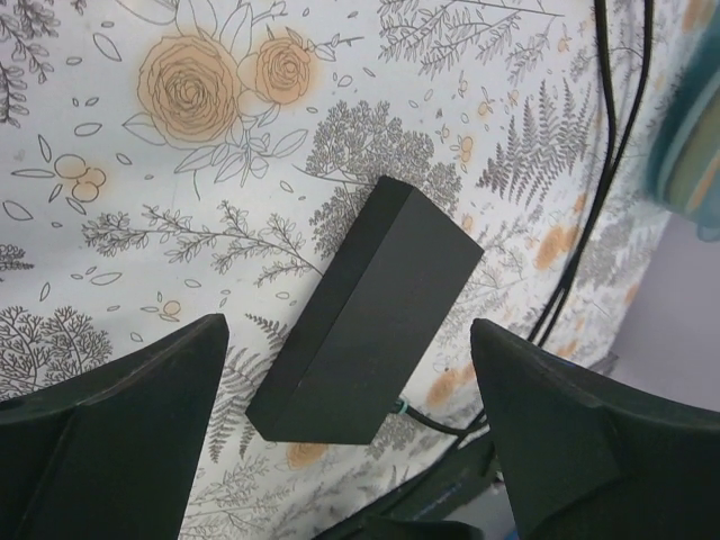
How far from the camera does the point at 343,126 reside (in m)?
0.218

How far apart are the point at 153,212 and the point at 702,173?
53.7cm

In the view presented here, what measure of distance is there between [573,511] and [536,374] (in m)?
0.027

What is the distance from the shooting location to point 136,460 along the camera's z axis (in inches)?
3.49

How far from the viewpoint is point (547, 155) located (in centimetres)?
35.4

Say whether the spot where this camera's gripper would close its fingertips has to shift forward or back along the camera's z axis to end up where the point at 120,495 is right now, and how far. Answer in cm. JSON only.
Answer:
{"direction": "back", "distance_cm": 6.6}

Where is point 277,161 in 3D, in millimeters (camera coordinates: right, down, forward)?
(-34, -52, 202)

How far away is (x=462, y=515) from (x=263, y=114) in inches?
23.78

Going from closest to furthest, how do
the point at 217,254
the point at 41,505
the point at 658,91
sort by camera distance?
the point at 41,505
the point at 217,254
the point at 658,91

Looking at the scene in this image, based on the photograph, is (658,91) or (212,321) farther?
(658,91)

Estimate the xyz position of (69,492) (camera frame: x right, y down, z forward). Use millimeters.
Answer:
(-44, 34, 68)

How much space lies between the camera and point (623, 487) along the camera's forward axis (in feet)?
0.214

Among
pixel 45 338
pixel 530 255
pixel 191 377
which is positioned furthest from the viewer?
pixel 530 255

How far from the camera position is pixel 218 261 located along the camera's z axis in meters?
0.204

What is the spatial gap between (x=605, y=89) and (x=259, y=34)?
316mm

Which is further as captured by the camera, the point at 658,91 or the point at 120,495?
the point at 658,91

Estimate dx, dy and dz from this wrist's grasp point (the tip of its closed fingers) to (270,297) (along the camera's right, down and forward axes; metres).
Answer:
(-0.041, -0.006, 0.083)

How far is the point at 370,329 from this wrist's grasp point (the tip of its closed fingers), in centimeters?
10.7

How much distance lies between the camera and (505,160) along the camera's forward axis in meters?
0.319

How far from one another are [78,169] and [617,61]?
1.339 ft

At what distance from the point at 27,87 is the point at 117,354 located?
0.356 feet

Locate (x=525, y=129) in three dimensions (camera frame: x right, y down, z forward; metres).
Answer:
(0.127, -0.105, 0.319)

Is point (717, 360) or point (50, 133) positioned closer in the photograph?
point (50, 133)

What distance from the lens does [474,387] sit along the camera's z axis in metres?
0.448

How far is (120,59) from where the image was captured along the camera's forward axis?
0.149 meters

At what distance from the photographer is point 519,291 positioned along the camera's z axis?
0.424m

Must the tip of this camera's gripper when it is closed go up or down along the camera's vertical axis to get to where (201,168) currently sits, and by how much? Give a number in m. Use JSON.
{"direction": "up", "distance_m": 0.062}
